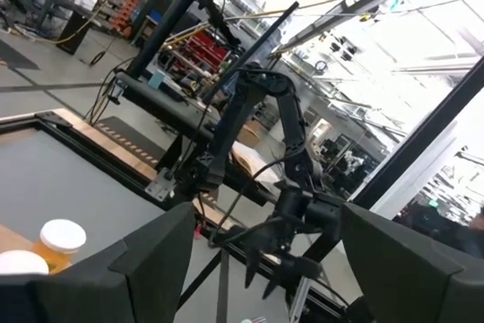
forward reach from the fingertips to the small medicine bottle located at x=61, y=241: 161 mm
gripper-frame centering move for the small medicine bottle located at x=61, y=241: 202 mm to the left and 125 mm down
